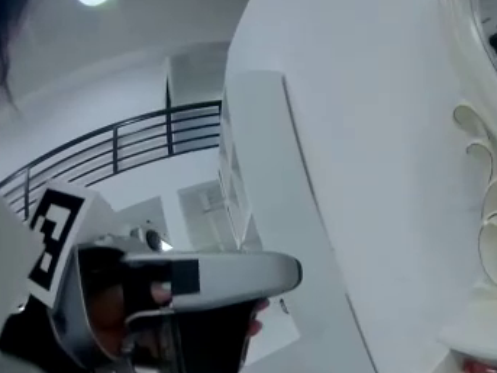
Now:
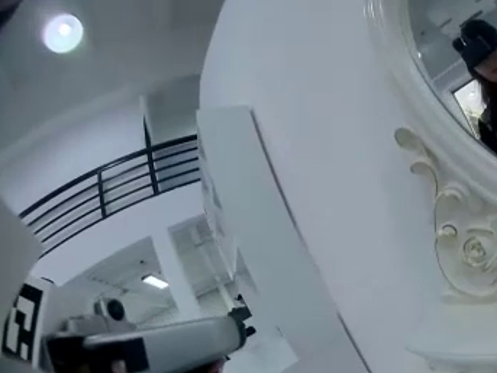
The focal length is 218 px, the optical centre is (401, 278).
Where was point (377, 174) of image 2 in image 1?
[418, 154]
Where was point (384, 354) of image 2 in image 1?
[392, 345]
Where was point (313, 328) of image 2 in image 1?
[321, 309]
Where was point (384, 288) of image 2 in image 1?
[405, 275]
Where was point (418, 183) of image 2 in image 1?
[467, 168]
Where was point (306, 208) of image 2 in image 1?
[330, 183]
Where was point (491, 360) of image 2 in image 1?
out of view
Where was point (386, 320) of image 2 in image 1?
[400, 309]
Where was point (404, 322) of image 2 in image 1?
[421, 314]
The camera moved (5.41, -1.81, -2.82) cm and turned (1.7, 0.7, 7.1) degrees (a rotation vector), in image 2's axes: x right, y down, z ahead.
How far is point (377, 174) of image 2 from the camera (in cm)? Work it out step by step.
In image 1: (418, 154)
Lens distortion: too large to triangulate
Depth ≈ 46.6 cm
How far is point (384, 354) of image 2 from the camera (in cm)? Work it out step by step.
In image 1: (392, 345)
Lens distortion: small
With the camera's turn undone = (392, 345) rotated by (-1.7, -0.7, -7.1) degrees = (398, 353)
Shift in x = 398 - 384 = 14 px
Pixels from centre = 398 - 401 = -3 px
Depth = (focal length * move right - pixels from centre * move ahead) / shift = (218 * 5.41 - (-3) * (-2.82)) / 14 = (1179.38 - 8.46) / 14 = 1170.92 / 14 = 83.6 cm
